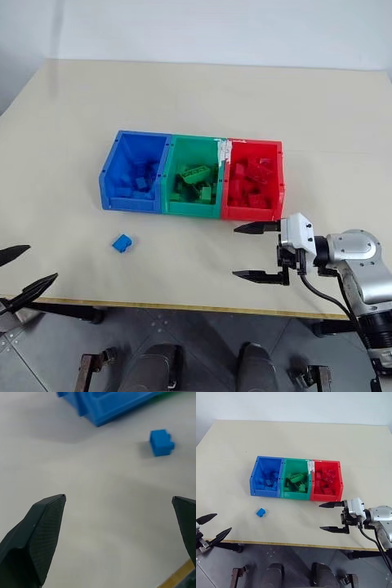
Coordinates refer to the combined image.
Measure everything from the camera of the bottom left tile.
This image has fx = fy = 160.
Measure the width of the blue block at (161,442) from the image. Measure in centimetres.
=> approximately 2.4 centimetres
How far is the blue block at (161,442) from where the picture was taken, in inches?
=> approximately 7.4 inches
